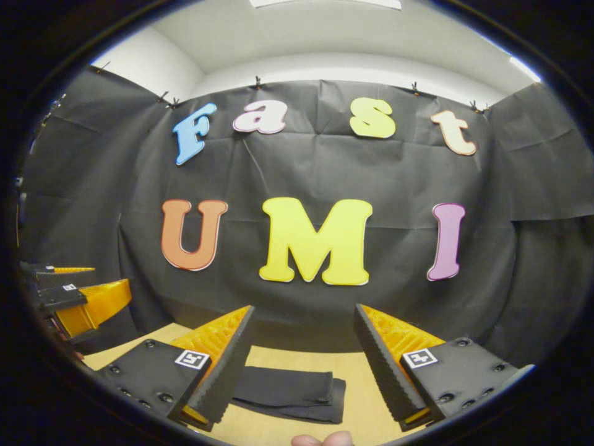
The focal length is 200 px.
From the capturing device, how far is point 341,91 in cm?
67.9

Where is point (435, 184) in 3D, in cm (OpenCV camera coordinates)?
(51.2, -16.9, 58.2)

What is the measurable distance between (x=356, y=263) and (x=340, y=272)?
6.0 cm

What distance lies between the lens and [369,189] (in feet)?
2.01

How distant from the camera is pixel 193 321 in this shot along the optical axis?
0.64 m

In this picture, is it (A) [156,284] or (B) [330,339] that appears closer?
(B) [330,339]

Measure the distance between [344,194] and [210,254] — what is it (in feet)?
1.69

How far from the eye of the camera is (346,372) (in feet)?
1.53

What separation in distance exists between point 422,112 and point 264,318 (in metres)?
1.19

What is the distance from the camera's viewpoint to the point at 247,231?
2.068 feet

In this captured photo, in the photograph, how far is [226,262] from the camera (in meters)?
0.62

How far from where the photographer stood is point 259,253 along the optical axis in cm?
61.7

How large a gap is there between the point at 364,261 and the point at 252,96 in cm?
92.2

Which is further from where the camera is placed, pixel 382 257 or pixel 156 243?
pixel 156 243

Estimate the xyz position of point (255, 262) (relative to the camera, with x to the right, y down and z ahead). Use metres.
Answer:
(-0.136, 0.144, 0.615)

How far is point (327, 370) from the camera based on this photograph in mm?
487

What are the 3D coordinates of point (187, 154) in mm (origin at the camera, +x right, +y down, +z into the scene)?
(-478, -339, 707)

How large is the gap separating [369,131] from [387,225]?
42.2 cm

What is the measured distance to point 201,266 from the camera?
24.99 inches

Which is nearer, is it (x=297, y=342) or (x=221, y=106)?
(x=297, y=342)

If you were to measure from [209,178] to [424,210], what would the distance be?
79.3 centimetres
